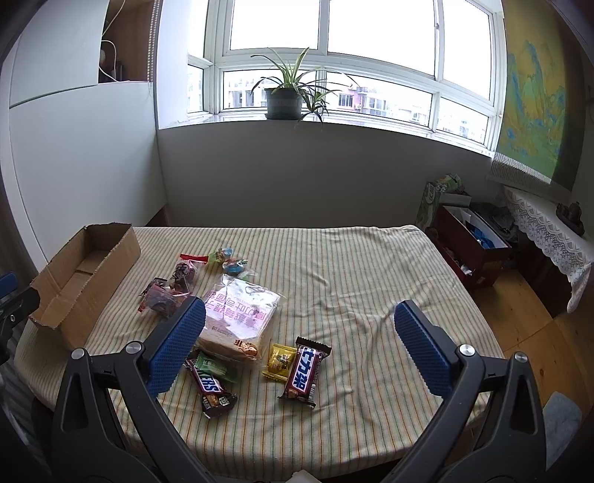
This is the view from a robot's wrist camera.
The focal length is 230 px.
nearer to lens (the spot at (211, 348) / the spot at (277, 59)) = spot at (211, 348)
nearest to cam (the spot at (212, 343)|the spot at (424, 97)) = spot at (212, 343)
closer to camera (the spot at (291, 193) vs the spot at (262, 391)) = spot at (262, 391)
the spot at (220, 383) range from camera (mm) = 191
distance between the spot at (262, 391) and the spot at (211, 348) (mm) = 71
